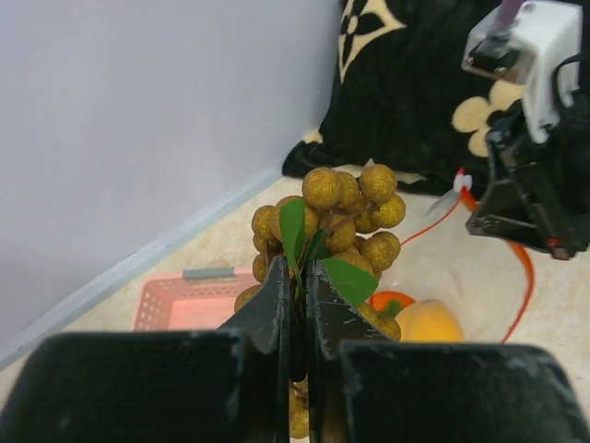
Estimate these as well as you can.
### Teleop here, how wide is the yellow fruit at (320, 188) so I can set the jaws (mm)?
Approximately 21mm.

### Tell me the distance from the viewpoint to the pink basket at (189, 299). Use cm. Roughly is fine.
I'd estimate 59cm.

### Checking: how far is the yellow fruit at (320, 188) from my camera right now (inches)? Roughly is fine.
7in or so.

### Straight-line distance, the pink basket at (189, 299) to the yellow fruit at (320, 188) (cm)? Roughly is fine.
~47cm

